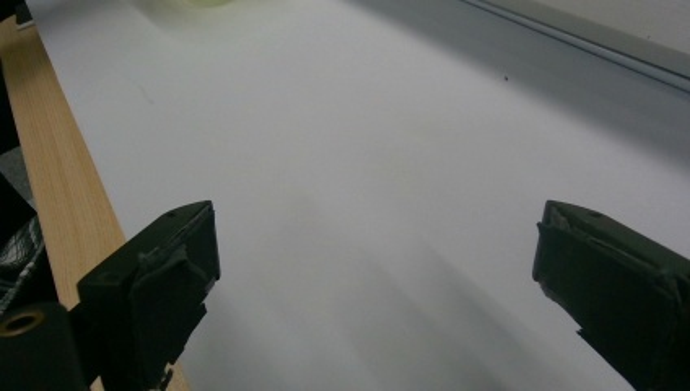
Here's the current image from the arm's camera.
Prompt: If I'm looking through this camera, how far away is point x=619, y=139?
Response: approx. 15.7 centimeters

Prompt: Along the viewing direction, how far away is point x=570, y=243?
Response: approx. 7.9 centimeters

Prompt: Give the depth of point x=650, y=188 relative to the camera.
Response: approx. 14.2 centimeters

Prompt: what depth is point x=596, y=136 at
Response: approx. 16.0 centimeters

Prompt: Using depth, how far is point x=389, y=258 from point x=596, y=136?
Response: approx. 11.1 centimeters

